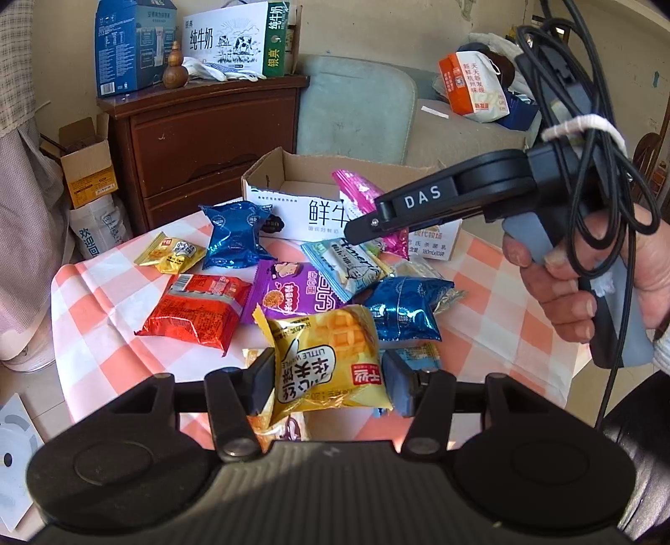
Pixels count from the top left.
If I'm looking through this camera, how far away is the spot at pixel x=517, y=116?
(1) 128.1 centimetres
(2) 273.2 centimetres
1

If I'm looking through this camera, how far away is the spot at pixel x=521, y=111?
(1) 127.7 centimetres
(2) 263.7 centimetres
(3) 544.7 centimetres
1

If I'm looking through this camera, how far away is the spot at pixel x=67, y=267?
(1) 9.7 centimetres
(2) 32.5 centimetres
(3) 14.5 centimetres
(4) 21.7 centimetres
2

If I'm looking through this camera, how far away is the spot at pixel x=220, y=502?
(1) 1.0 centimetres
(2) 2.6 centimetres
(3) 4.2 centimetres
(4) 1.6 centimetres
3

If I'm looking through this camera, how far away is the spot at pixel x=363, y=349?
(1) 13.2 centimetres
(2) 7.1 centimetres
1

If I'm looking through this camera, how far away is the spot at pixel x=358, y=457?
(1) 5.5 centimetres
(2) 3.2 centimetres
1

